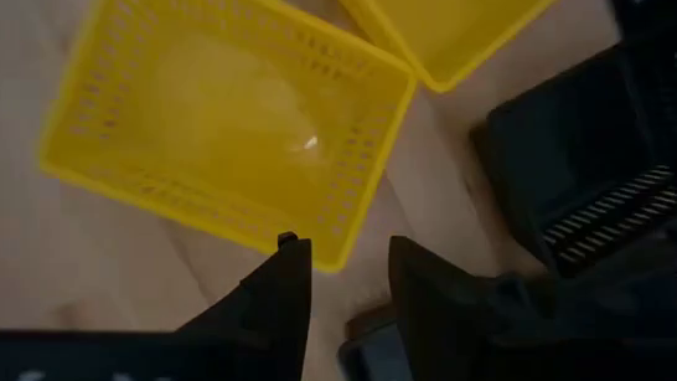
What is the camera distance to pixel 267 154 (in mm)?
245

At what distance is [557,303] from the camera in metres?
0.277

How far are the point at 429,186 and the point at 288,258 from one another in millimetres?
197

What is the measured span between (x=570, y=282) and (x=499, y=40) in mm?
159

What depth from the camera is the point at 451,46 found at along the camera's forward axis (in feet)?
0.855

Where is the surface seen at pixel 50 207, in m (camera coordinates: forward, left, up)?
(0.221, 0.165, -0.010)

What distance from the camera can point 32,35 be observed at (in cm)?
21.3

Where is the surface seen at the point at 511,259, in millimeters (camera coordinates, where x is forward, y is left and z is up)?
(290, -122, -49)

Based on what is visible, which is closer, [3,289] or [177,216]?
[177,216]

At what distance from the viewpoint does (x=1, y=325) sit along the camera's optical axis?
0.718 ft

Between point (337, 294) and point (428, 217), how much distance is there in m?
0.079

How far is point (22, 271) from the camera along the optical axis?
0.220 metres

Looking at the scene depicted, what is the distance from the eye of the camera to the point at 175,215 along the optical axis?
0.182 meters

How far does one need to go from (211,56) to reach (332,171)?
0.100m

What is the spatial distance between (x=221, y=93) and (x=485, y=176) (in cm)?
18.3

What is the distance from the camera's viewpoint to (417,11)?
258mm

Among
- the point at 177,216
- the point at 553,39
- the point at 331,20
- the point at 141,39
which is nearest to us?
the point at 177,216

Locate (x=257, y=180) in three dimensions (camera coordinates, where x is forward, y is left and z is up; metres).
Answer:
(0.245, 0.050, 0.006)

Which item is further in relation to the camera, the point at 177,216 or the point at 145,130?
the point at 145,130

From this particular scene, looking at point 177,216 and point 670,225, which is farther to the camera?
point 670,225

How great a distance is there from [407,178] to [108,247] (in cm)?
18.9

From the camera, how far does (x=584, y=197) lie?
292 millimetres

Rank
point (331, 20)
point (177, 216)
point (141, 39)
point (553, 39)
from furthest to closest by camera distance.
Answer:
point (553, 39) > point (331, 20) > point (141, 39) > point (177, 216)
